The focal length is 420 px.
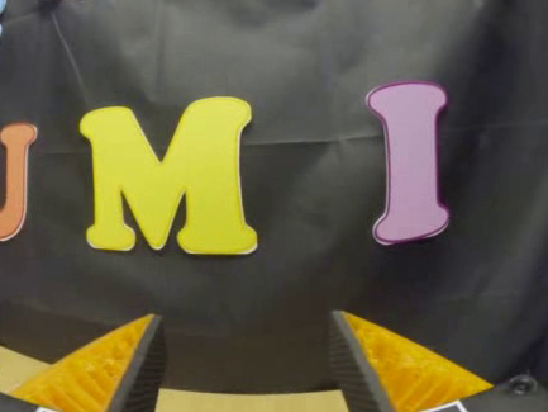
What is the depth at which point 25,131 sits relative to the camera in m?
0.730

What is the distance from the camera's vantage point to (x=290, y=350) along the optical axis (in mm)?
792

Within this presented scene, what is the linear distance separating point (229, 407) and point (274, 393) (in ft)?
0.337

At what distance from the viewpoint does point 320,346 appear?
0.787m

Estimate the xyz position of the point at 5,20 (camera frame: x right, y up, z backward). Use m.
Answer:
(-0.588, 0.461, -0.693)

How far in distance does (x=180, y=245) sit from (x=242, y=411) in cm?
41.4

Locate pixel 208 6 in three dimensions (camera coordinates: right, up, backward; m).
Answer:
(-0.119, 0.428, -0.702)

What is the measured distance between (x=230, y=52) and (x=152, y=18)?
0.183m

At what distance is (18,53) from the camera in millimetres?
706

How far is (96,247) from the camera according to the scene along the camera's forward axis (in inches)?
30.06

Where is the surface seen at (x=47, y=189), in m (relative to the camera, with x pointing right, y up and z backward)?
(-0.453, 0.034, -0.748)

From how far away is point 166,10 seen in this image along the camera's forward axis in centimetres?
70.6

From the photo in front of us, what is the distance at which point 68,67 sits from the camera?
71.5 centimetres

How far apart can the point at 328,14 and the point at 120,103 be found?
43.8cm

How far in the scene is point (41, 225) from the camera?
76.1 centimetres

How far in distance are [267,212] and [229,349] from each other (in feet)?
1.085

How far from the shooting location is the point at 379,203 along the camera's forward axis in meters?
0.730

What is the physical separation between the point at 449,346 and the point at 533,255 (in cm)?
27.8
